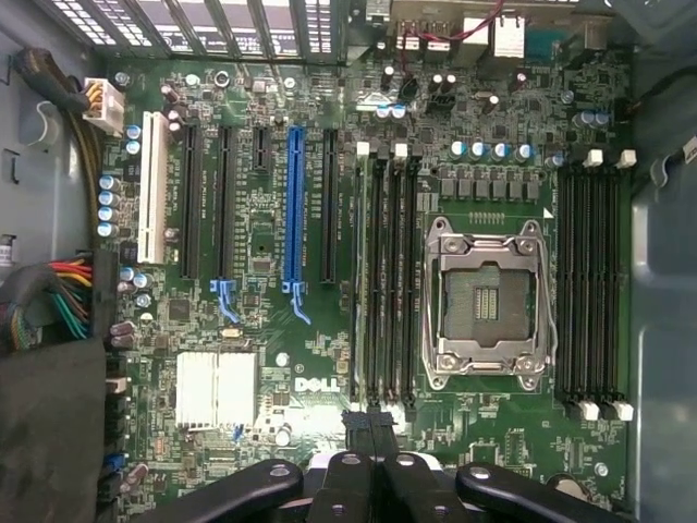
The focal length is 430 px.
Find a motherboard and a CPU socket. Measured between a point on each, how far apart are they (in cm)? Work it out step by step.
Motherboard: pixel (390, 234), depth: about 25.9 cm
CPU socket: pixel (487, 324), depth: about 25.8 cm
Offset across the image: about 7.9 cm
Depth offset = 25.9 - 25.8 = 0.1 cm
Total distance = sqrt(offset across the image^2 + depth offset^2) = sqrt(7.9^2 + 0.1^2) = 7.9 cm
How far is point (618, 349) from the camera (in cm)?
26.0
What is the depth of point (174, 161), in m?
0.26
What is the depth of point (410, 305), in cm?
25.8
